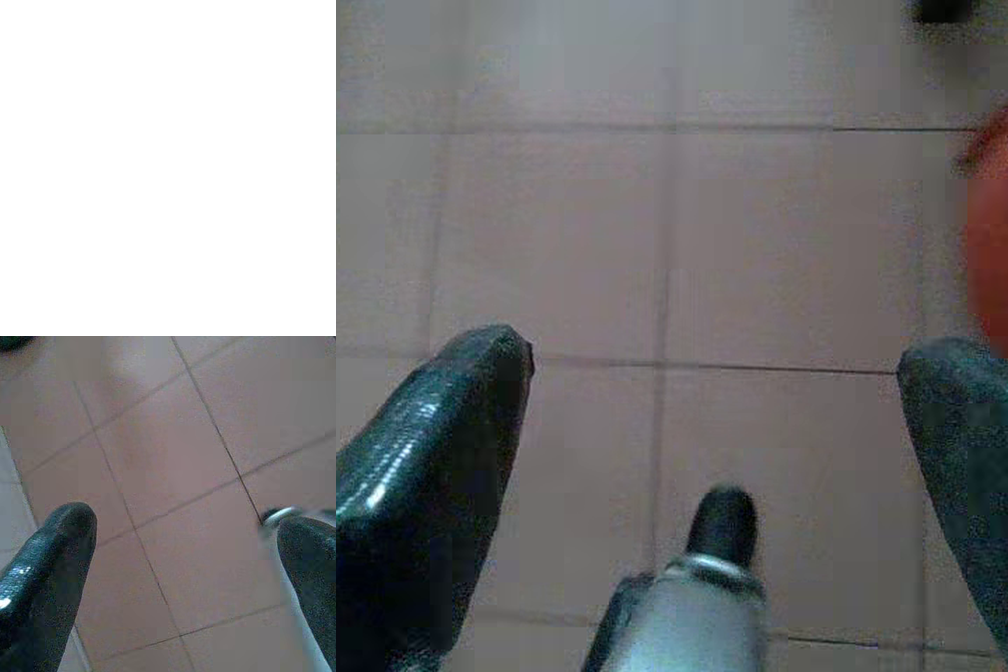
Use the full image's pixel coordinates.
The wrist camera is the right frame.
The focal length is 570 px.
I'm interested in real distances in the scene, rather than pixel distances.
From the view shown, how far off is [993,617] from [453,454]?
71 millimetres

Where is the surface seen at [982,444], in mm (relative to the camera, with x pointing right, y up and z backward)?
(41, -14, -77)

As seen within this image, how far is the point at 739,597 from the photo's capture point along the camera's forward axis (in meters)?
0.269

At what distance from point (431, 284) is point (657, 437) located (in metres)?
0.346

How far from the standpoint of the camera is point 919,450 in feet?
0.313

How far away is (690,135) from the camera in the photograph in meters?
0.739

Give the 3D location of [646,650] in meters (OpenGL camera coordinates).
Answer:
(-0.010, -0.118, -0.214)

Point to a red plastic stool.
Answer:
(1004,239)

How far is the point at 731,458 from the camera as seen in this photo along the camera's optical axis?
2.179 feet

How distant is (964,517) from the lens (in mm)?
82

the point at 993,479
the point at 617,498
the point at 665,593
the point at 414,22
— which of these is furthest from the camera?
the point at 414,22

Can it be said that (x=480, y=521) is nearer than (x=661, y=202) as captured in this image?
Yes

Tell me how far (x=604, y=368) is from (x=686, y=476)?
159 millimetres

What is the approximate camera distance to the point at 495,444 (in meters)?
0.082

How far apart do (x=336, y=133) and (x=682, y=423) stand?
25.27 inches

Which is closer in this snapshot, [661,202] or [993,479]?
[993,479]

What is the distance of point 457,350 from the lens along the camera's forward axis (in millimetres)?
81

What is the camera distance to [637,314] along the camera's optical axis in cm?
69.4
